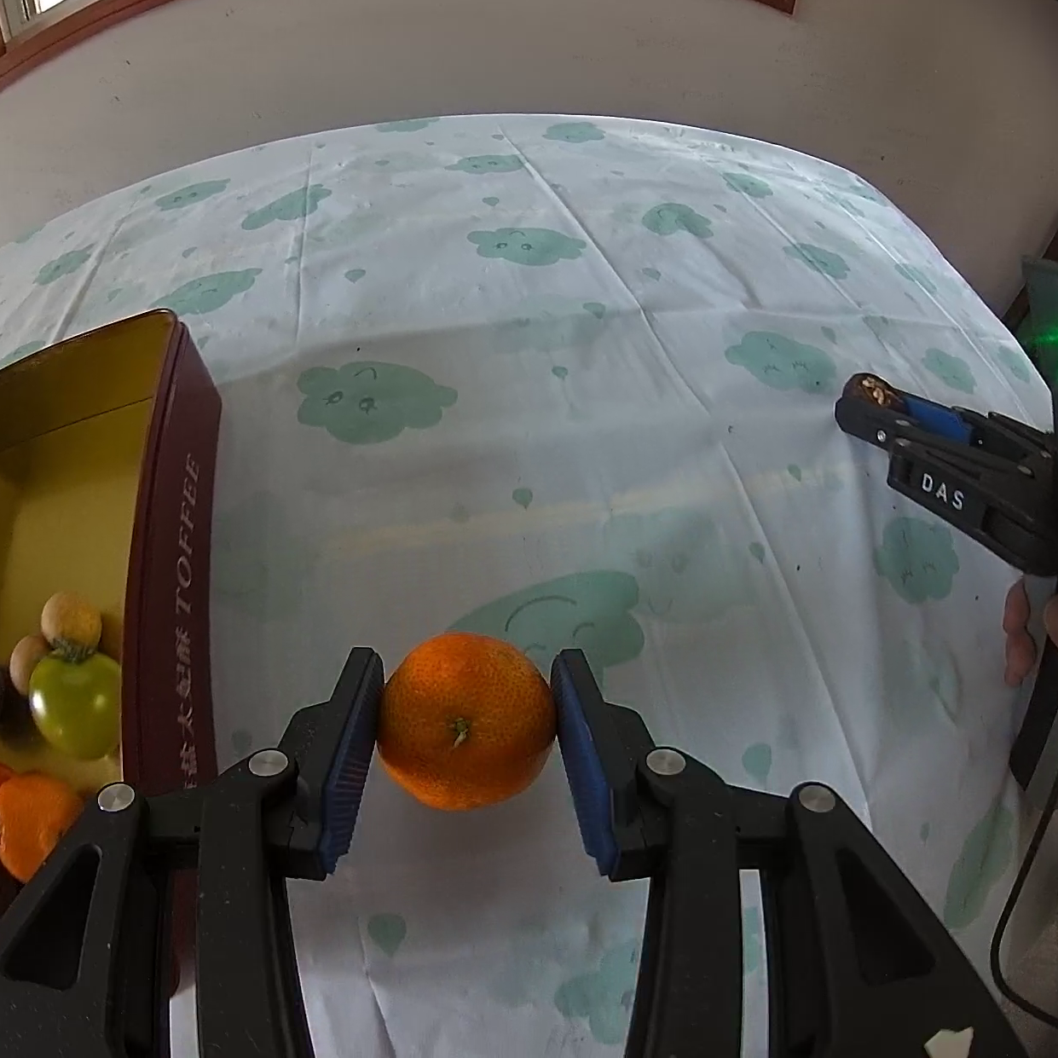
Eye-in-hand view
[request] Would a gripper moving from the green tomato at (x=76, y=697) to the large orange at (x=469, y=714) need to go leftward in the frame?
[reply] No.
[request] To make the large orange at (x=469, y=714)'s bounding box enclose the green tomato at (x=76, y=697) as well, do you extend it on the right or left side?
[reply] Left.
